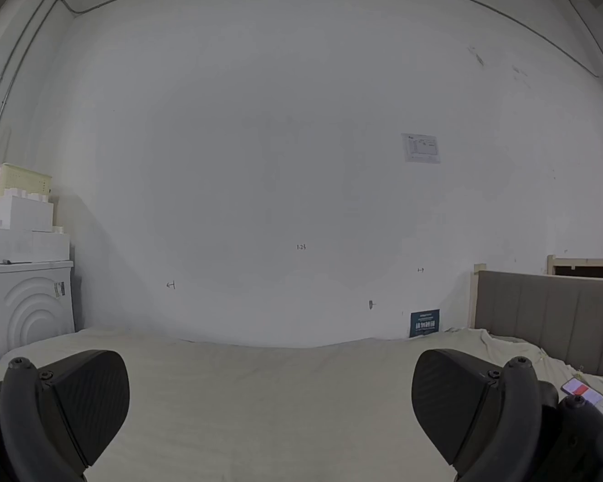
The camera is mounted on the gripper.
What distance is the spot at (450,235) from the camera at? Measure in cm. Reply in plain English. The spot at (450,235) has a depth from the camera of 125 cm.
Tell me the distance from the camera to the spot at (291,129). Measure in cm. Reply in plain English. The depth of the spot at (291,129) is 122 cm.
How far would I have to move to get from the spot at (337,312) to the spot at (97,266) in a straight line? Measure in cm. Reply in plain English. Measured in 3D, the distance from the spot at (337,312) to the spot at (97,266) is 131 cm.
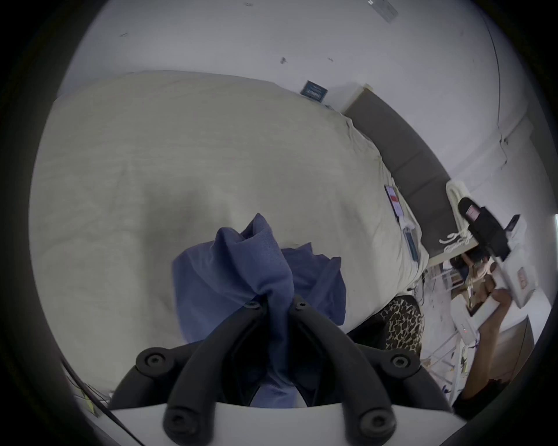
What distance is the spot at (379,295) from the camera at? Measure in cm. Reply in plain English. The spot at (379,295) has a depth from the camera of 38 cm.
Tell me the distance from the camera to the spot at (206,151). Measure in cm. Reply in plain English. The depth of the spot at (206,151) is 32 cm.
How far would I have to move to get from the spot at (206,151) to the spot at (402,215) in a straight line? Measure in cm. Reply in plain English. Measured in 3D, the distance from the spot at (206,151) to the spot at (402,215) is 80 cm.
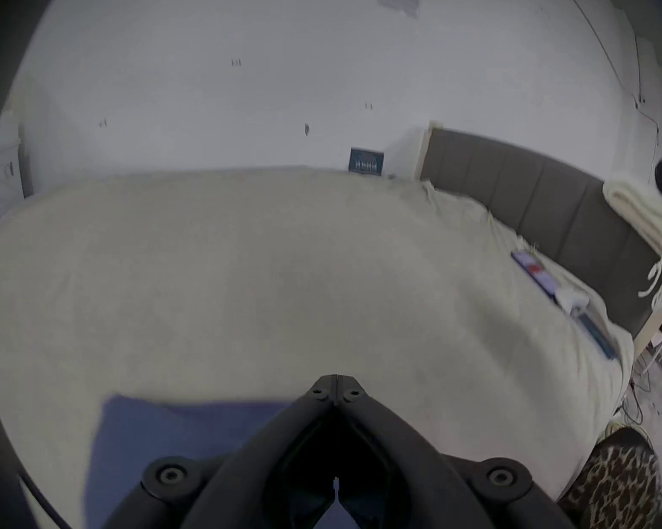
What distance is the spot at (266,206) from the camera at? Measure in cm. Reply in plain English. The spot at (266,206) has a depth from the camera of 52 cm.
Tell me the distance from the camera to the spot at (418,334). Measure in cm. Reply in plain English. The depth of the spot at (418,334) is 27 cm.
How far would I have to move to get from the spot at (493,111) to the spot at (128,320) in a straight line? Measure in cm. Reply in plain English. Measured in 3D, the distance from the spot at (493,111) to the spot at (128,320) is 183 cm.
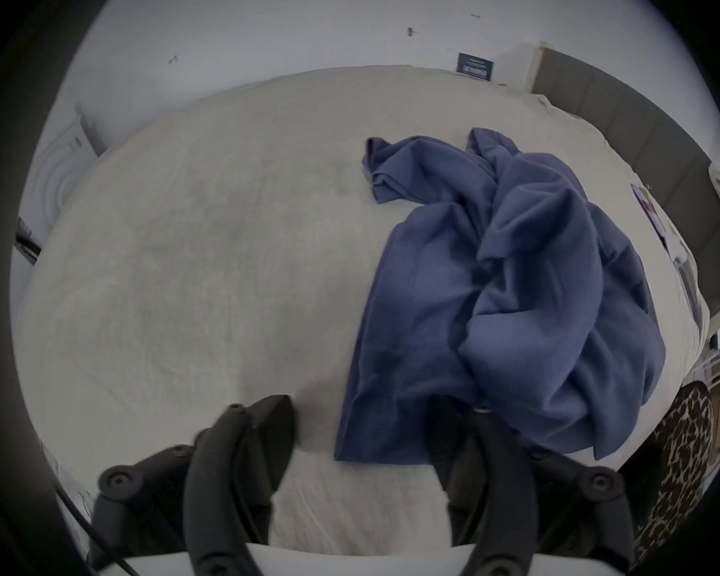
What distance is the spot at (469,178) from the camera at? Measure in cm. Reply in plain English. The spot at (469,178) has a depth from the camera of 14 cm.
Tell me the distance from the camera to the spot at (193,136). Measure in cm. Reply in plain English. The depth of the spot at (193,136) is 28 cm.
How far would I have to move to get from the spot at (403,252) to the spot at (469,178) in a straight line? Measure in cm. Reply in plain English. Measured in 3D, the distance from the spot at (403,252) to the spot at (469,178) is 8 cm.
